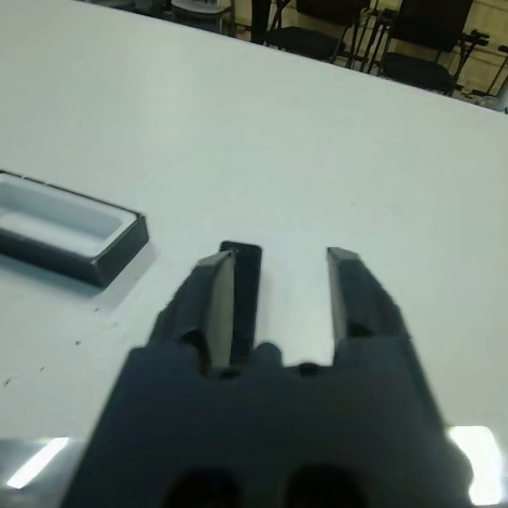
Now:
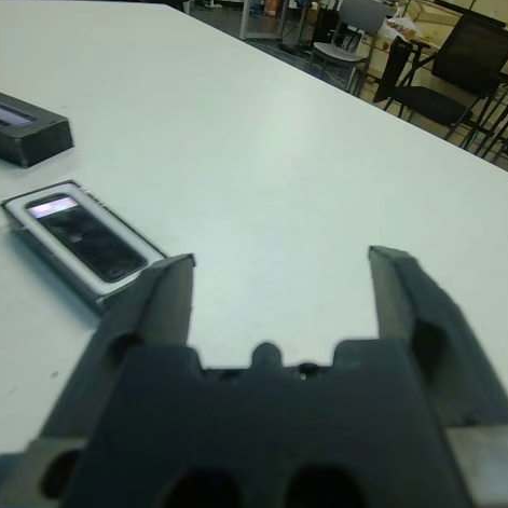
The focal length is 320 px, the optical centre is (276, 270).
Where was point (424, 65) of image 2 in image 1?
[288, 4]
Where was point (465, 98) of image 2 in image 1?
[334, 30]
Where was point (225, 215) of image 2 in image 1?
[168, 170]
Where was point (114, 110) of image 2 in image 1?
[1, 100]
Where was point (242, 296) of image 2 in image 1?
[217, 232]
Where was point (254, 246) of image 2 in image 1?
[208, 190]
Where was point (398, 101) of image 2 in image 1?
[274, 45]
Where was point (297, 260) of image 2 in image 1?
[251, 192]
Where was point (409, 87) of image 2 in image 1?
[280, 29]
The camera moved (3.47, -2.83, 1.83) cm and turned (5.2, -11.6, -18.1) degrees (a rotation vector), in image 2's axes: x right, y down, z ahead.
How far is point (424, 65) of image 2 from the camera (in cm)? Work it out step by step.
Same point in image 1: (288, 4)
Lens distortion: small
Without the rotation = (288, 4) rotated by (-5.2, 11.6, 18.1) degrees = (428, 63)
Disparity in x = 428 − 424 = 4 px, too small to triangulate
Depth ≈ 211.5 cm
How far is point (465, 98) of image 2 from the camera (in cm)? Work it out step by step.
Same point in image 1: (334, 30)
Lens distortion: small
Without the rotation = (334, 30) rotated by (-5.2, 11.6, 18.1) degrees = (469, 95)
Disparity in x = 469 − 465 = 4 px, too small to triangulate
Depth ≈ 208.7 cm
